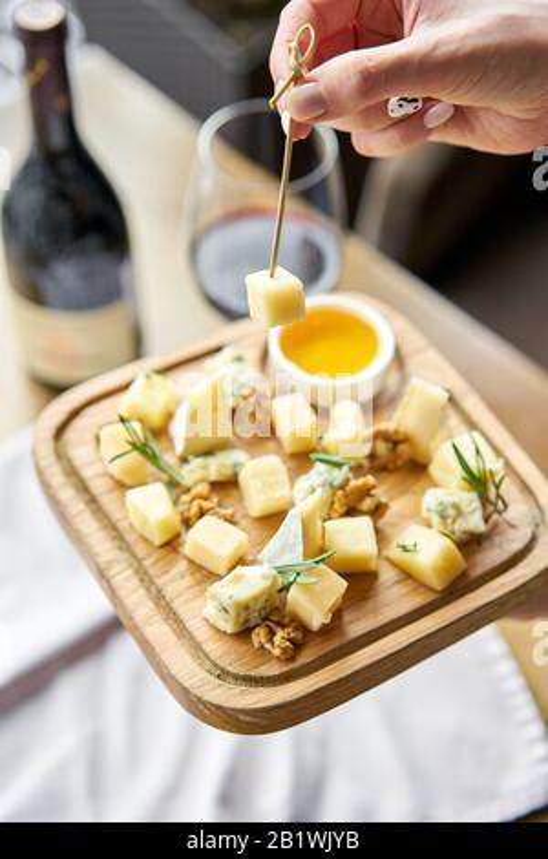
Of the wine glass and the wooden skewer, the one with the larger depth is the wine glass.
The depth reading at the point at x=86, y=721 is 99.0 cm.
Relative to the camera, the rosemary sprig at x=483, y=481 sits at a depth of 88.6 cm.
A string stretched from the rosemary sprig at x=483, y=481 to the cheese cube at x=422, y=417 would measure 4.7 cm.
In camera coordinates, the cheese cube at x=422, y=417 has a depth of 90.9 cm.
